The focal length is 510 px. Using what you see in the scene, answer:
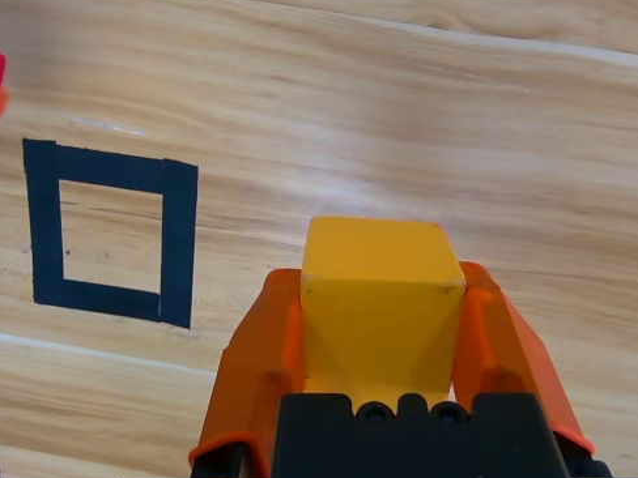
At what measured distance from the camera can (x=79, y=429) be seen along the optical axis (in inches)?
14.10

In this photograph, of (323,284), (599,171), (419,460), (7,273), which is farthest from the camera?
(7,273)

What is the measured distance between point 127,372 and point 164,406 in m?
0.033

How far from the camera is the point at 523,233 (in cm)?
27.3

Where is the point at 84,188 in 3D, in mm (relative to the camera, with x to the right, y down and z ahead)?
(-135, -29, 304)

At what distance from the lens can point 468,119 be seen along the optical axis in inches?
10.23

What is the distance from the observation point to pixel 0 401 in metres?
0.361

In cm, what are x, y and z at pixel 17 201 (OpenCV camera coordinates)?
(-17.7, -2.2, 31.3)

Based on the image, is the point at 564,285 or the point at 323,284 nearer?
the point at 323,284

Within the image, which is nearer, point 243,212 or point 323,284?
point 323,284

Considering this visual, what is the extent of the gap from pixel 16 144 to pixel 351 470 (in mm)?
304

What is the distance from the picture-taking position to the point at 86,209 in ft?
1.009

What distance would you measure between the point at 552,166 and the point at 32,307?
1.057 feet

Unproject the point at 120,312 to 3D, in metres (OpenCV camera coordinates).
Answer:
(-0.123, 0.046, 0.325)

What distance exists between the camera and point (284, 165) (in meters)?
0.282

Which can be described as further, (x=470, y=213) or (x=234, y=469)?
(x=470, y=213)

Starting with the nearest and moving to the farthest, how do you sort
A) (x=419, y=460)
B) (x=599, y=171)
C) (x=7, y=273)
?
(x=419, y=460) → (x=599, y=171) → (x=7, y=273)

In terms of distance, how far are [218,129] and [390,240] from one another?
0.171m

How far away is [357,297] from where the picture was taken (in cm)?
12.5

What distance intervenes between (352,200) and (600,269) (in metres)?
0.143

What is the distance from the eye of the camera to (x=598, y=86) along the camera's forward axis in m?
0.246

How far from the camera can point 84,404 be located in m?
0.351

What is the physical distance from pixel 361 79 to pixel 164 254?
0.152 m
